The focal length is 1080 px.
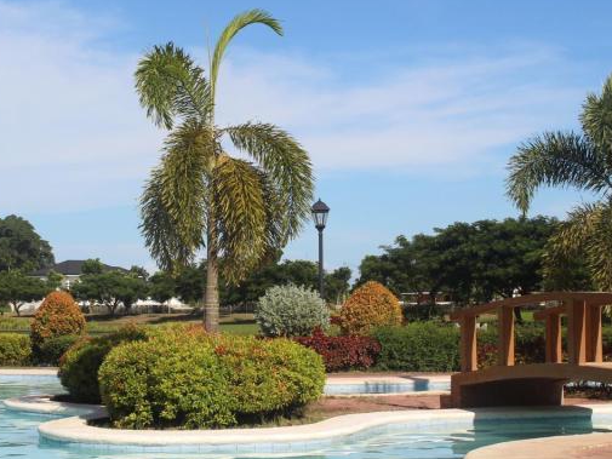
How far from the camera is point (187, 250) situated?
60.5 feet

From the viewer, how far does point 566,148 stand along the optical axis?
73.6ft

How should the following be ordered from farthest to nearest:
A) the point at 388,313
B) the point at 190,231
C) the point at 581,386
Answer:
the point at 388,313 > the point at 581,386 > the point at 190,231

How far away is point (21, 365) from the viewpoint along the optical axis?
1222 inches

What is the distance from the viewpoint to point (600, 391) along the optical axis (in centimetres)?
2265

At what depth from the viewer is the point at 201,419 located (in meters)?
15.4

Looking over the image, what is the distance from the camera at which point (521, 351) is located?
84.8 ft

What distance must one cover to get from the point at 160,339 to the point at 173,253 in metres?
3.35

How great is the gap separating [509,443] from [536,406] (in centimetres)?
736

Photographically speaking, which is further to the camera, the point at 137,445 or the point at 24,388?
the point at 24,388

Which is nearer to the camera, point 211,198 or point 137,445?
point 137,445

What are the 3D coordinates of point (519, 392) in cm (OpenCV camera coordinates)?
(395, 304, 2027)

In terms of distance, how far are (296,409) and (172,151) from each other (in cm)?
477

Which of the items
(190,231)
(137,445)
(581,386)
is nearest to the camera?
(137,445)

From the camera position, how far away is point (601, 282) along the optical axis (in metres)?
20.7

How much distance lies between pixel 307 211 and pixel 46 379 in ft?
37.6

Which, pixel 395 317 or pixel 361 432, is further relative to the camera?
pixel 395 317

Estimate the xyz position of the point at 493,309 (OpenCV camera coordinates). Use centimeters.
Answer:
(335, 143, 1954)

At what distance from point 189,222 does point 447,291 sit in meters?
50.1

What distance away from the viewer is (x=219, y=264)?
61.0ft

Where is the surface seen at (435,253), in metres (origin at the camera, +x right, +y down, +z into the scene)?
(7.85, 1.48, 66.26)

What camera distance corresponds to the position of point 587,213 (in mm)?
21520

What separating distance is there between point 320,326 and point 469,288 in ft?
127
